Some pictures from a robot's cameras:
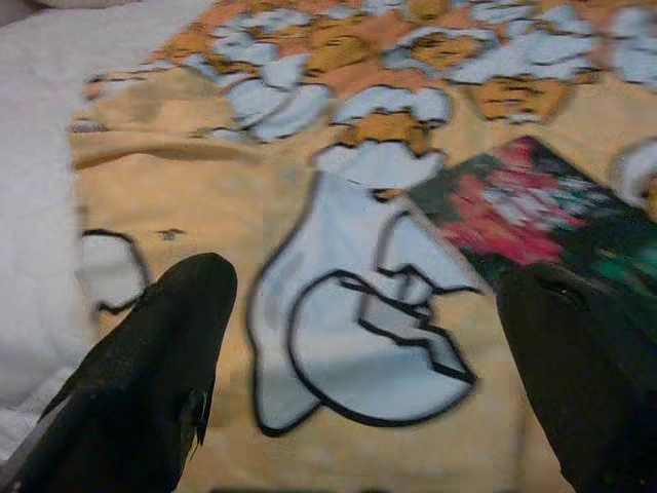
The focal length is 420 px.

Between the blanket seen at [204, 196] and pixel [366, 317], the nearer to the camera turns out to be pixel [366, 317].
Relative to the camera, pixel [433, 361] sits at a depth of 10.4 inches.
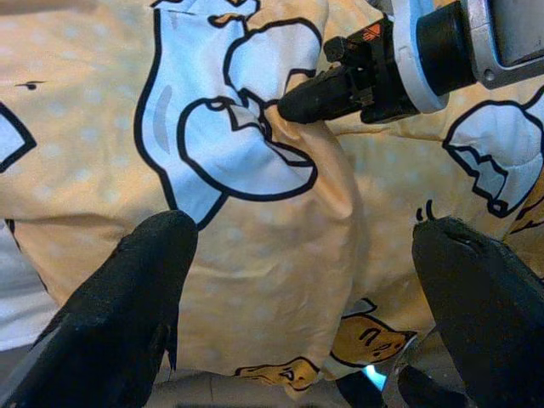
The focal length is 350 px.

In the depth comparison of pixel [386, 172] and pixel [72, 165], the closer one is pixel [72, 165].
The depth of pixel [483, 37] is 6.5 inches.
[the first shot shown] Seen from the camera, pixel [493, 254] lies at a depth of 12.1 inches.
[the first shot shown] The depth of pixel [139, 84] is 18.3 inches.
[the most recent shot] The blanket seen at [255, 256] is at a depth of 11.0 inches.
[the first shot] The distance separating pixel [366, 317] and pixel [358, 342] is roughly 0.8 inches.
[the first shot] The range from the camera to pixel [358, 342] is 10.6 inches.
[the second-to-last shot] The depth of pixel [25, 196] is 19.0 inches.
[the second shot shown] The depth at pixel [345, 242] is 11.9 inches.
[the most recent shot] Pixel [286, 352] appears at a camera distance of 13.9 inches.
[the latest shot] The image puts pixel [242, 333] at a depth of 12.2 inches.
